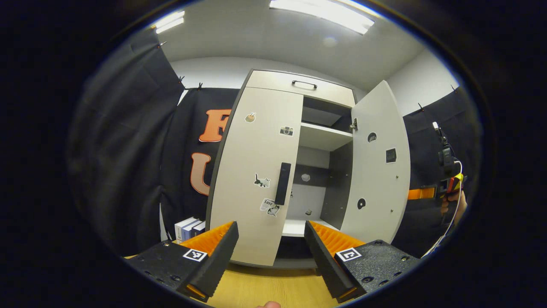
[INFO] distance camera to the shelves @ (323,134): 525 mm
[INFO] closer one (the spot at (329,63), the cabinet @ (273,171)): The cabinet @ (273,171)
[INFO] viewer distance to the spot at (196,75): 1474 mm
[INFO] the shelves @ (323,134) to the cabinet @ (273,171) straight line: 269 mm
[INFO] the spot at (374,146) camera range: 350 mm
